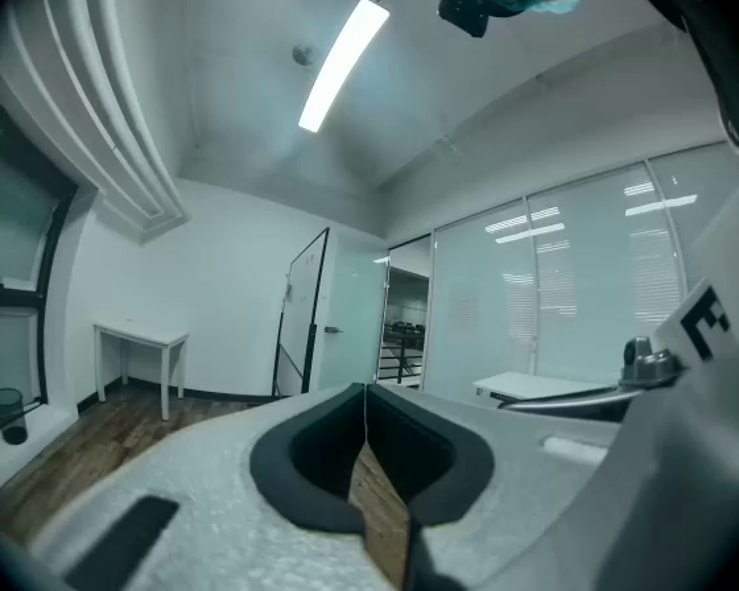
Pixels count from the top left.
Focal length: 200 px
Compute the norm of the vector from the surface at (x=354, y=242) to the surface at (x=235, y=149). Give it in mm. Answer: Roughly 2232 mm in a straight line.
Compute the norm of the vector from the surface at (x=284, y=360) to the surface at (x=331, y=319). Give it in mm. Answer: Roughly 968 mm in a straight line.
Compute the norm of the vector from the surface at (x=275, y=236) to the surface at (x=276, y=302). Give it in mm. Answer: Roughly 842 mm in a straight line.
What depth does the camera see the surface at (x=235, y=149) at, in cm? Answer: Roughly 209.4 cm.
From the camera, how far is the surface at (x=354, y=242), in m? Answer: Depth: 2.890 m.
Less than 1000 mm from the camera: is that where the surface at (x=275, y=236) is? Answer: no
